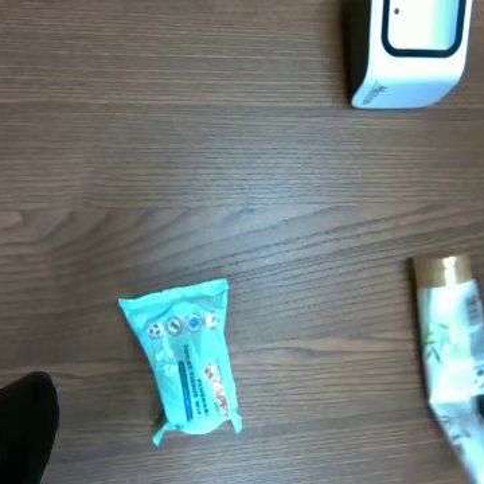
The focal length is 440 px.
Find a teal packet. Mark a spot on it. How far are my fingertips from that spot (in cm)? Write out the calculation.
Where the fingertips would meet: pixel (275, 397), depth ≈ 9.5 cm
Teal packet: pixel (176, 316), depth ≈ 35.0 cm
Forward = object depth - fingertip depth = 35.0 - 9.5 = 25.5 cm
Right of the fingertips ≈ -8.2 cm
Down from the fingertips ≈ 2.5 cm
Straight-line distance = sqrt(forward^2 + right^2 + down^2) = sqrt(25.5^2 + (-8.2)^2 + 2.5^2) = 26.9 cm
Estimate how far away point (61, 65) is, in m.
0.358
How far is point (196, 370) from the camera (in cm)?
34.3
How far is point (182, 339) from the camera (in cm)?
34.6
